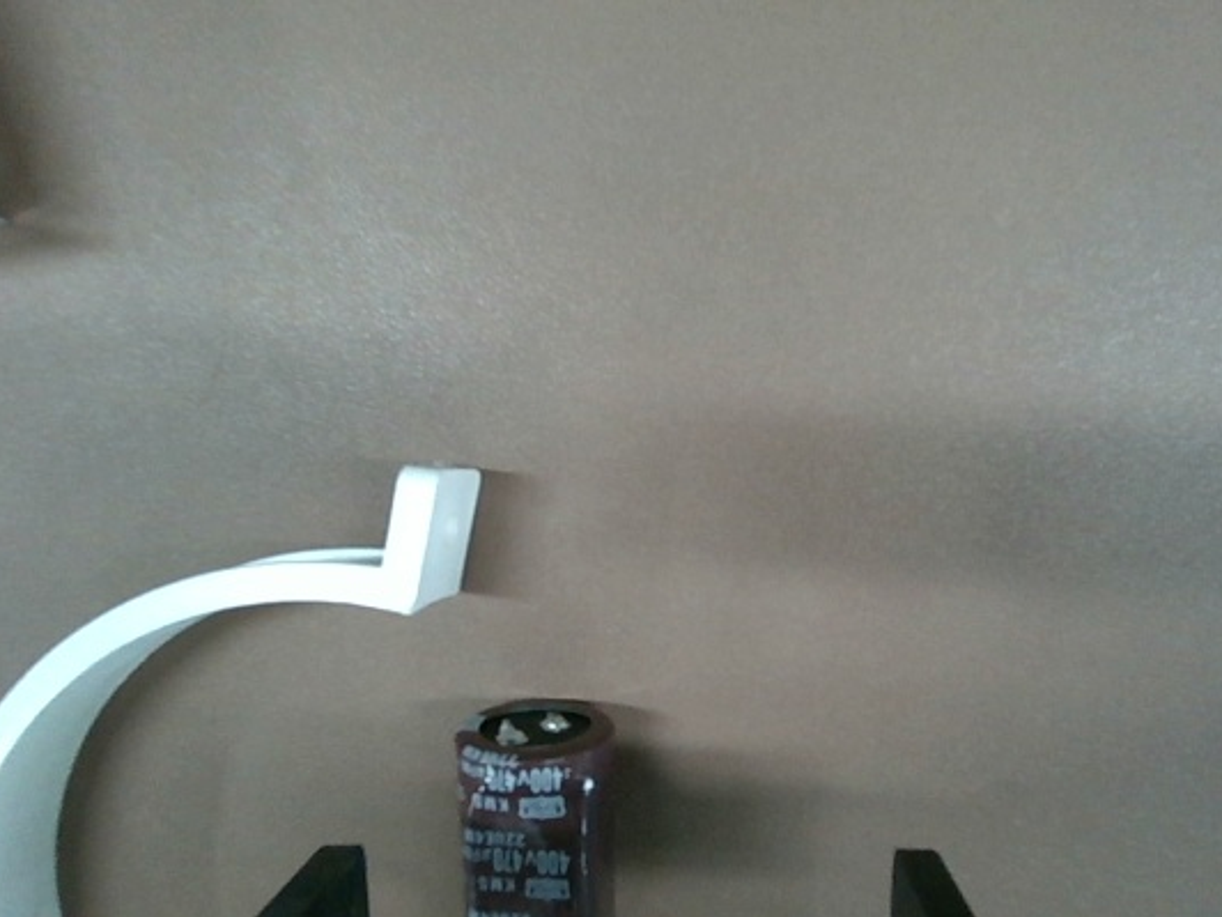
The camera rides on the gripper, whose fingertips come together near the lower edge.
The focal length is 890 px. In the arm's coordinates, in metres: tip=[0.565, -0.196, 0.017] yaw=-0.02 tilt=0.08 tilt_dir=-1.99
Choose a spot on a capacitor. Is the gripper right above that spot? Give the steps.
Capacitor: pixel (536, 879)
Going straight down, the gripper lands at: (639, 838)
Error right in the image ≈ -0.016 m
Error up in the image ≈ 0.006 m (measured in the arm's xy plane; from this camera angle, the point appears below the landing spot)
Image right, in the arm's axes = (cos(yaw), sin(yaw)) = (cos(-0.02), sin(-0.02)) = (1.000, -0.020)
Image up, in the arm's axes = (-sin(yaw), cos(yaw)) = (0.020, 1.000)
Move = error right × image right + error up × image up = -0.016 × (1.000, -0.020) + 0.006 × (0.020, 1.000) = (-0.016, 0.006) m
New position = tip + move = (0.565, -0.196) + (-0.016, 0.006) = (0.549, -0.190) m
Distance to move = √((-0.016)² + 0.006²) = 0.017 m
Lined up (within 0.02 m)? 0.017 < 0.02, so yes
